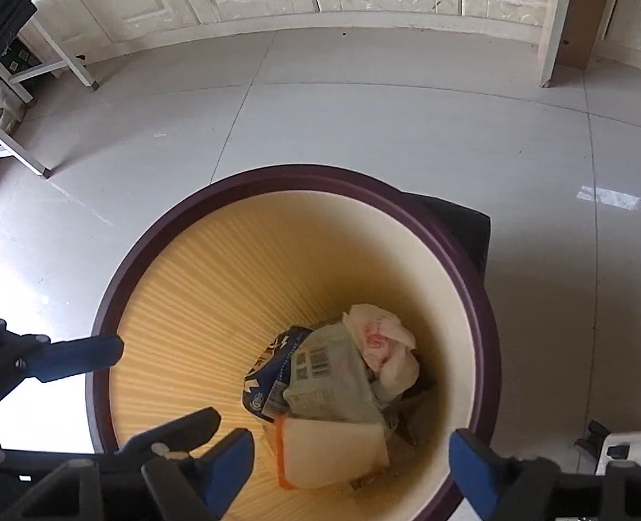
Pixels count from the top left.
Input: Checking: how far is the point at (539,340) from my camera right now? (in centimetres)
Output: 66.1 centimetres.
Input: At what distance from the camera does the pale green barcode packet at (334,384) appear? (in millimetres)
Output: 380 millimetres.
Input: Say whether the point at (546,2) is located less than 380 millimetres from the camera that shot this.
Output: No.
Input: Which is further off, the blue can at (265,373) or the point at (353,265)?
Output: The blue can at (265,373).
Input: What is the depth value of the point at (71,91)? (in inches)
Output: 50.4 inches.
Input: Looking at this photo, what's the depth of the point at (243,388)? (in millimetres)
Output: 431 millimetres.
